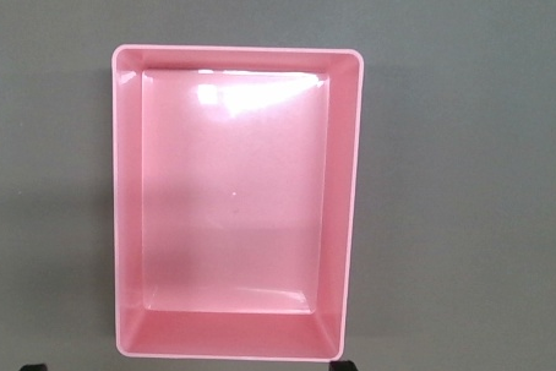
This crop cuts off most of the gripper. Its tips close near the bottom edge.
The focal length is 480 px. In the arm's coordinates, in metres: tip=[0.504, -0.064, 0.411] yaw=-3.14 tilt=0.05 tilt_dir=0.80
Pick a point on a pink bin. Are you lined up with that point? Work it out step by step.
Pink bin: at (236, 203)
Spot straight below the gripper: (221, 194)
Offset right in the image ≈ 0.019 m
Offset up in the image ≈ -0.012 m
Image right, in the arm's axes = (cos(yaw), sin(yaw)) = (cos(-3.14), sin(-3.14)) = (-1.000, -0.002)
Image up, in the arm's axes = (-sin(yaw), cos(yaw)) = (0.002, -1.000)
Move = offset right × image right + offset up × image up = 0.019 × (-1.000, -0.002) + (-0.012) × (0.002, -1.000) = (-0.019, 0.012) m
Target = tip + move = (0.504, -0.064) + (-0.019, 0.012) = (0.485, -0.052) m
Distance to move = √((-0.019)² + 0.012²) = 0.022 m
Lined up (within 0.02 m)? 0.022 ≥ 0.02, so no
